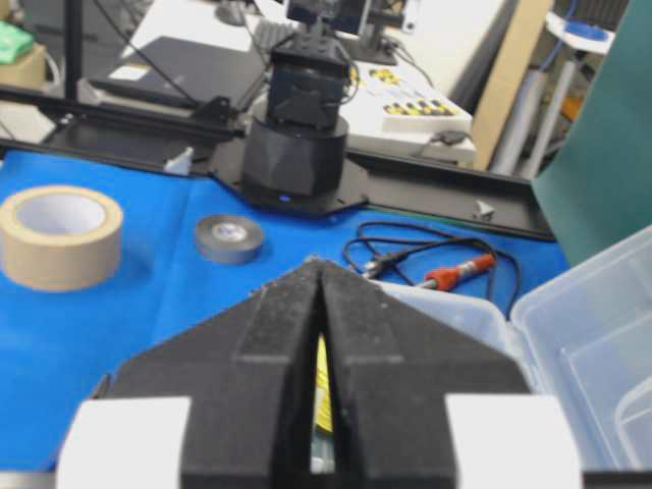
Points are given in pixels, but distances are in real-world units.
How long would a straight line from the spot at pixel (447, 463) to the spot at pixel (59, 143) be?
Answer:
~84.6 cm
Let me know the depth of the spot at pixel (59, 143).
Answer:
~83.1 cm
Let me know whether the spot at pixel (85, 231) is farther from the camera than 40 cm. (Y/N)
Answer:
Y
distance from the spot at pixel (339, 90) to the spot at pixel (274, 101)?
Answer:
~7.4 cm
